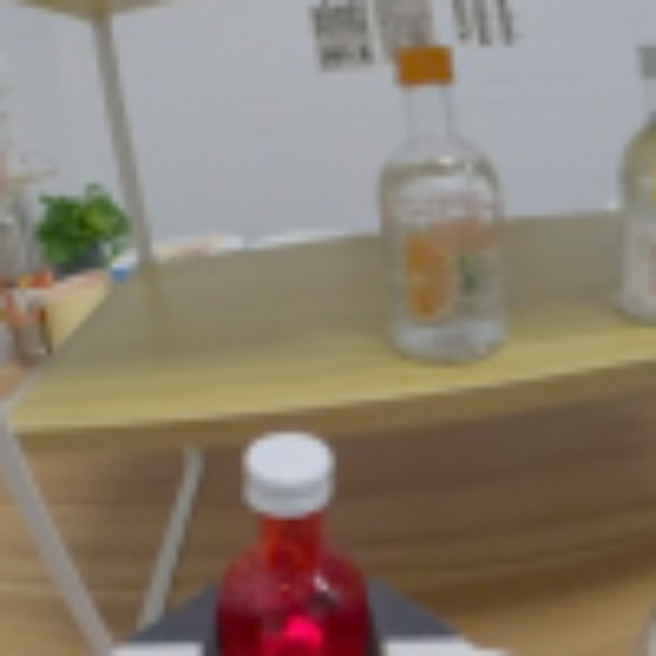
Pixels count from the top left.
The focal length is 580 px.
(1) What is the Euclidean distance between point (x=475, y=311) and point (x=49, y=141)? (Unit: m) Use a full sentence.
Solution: Going straight from point (x=475, y=311) to point (x=49, y=141) covers 1.883 meters.
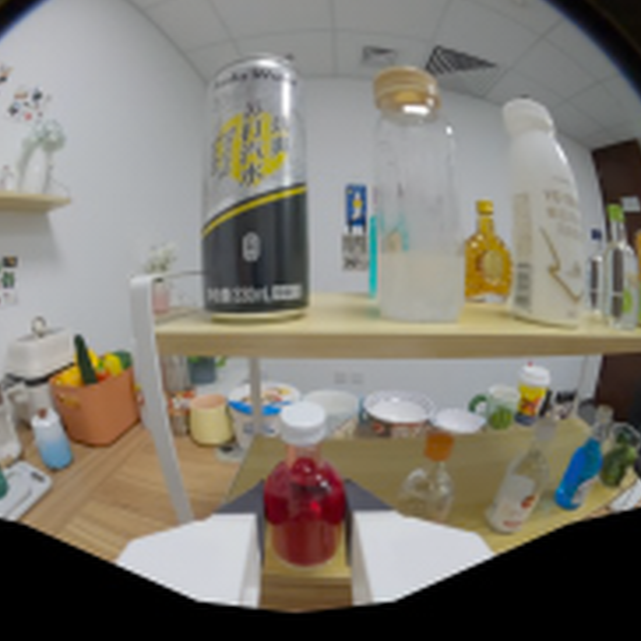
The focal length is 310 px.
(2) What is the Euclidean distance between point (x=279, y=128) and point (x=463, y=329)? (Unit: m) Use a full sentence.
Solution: Going straight from point (x=279, y=128) to point (x=463, y=329) covers 0.126 meters.
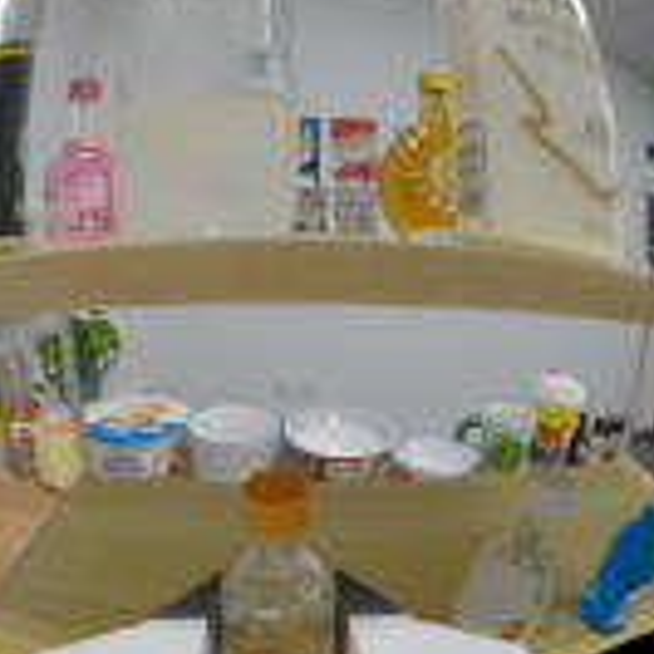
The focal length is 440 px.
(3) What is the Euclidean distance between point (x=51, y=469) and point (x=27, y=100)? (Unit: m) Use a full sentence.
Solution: Going straight from point (x=51, y=469) to point (x=27, y=100) covers 0.537 meters.
